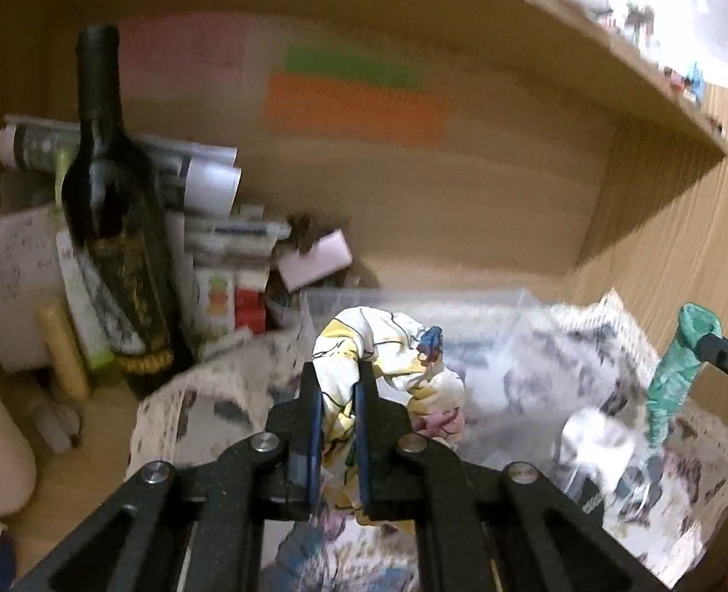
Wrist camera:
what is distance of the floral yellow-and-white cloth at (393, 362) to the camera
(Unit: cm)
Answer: 12.9cm
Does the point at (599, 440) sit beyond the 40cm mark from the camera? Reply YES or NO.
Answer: NO
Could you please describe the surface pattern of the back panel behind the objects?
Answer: The back panel has a light brown wood-grain pattern.
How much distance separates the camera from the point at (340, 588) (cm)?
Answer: 16.6cm
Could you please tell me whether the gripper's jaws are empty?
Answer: No, they are not.
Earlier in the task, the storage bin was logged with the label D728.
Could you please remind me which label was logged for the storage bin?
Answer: The storage bin was logged with the label D728.
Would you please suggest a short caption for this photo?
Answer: Robot gripper at a cluttered wooden shelf
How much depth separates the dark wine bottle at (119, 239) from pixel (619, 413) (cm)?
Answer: 15.5cm
